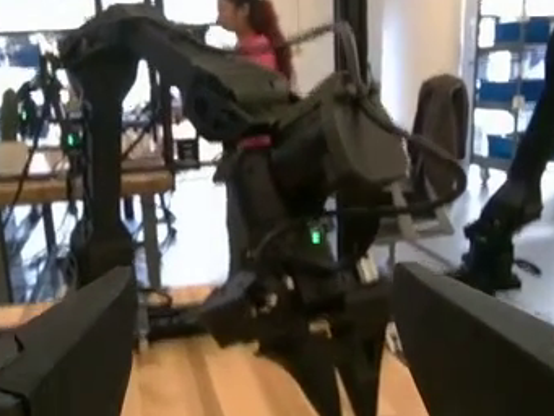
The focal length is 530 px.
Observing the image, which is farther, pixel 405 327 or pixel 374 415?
pixel 374 415

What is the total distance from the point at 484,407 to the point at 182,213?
3847mm

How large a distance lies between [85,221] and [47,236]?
237.7 centimetres

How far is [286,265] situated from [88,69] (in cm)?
33.8

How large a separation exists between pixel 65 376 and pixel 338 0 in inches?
27.30

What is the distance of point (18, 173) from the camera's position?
1950mm

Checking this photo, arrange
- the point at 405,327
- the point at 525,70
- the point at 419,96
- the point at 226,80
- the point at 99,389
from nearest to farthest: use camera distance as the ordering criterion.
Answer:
the point at 99,389 < the point at 405,327 < the point at 226,80 < the point at 419,96 < the point at 525,70

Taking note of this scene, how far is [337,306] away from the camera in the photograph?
1.200 ft

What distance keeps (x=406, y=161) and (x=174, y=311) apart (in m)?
0.518

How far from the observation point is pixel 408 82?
4.184 metres

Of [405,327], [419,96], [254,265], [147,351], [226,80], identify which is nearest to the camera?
[405,327]

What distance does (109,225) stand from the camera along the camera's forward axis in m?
0.648

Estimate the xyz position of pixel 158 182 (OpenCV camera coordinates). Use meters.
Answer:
(-0.445, -0.094, 1.923)

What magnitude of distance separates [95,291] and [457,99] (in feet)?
8.735

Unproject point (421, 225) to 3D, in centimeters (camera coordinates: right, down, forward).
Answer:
(66.1, 7.8, 254.6)

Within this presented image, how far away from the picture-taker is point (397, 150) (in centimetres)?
34.1

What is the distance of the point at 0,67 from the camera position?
11.247ft

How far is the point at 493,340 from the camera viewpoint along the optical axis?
77mm

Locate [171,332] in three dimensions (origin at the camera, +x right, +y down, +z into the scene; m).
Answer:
(-0.149, 0.174, 0.727)

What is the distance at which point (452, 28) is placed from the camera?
4.236 meters

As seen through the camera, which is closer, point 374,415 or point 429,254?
point 374,415

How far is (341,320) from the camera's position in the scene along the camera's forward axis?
1.159 ft

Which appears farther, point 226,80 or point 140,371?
point 140,371
